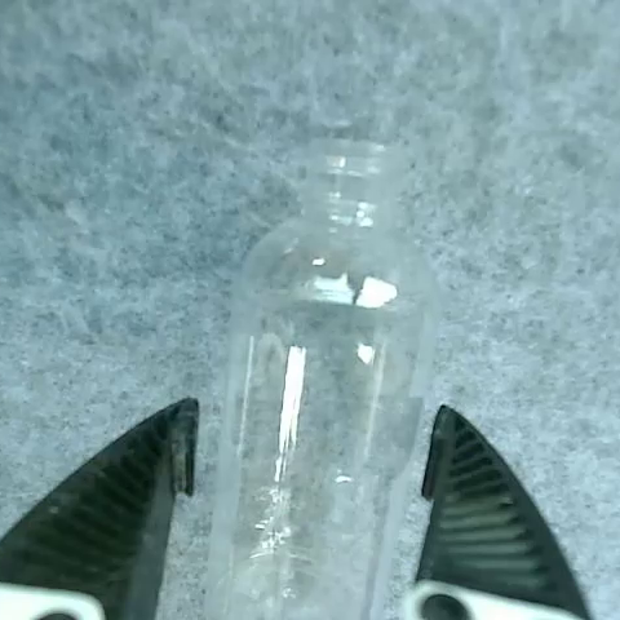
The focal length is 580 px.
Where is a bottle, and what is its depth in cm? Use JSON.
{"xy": [332, 339], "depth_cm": 13.9}
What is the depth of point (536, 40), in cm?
12.3
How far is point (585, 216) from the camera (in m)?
0.135
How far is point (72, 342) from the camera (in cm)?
13.5
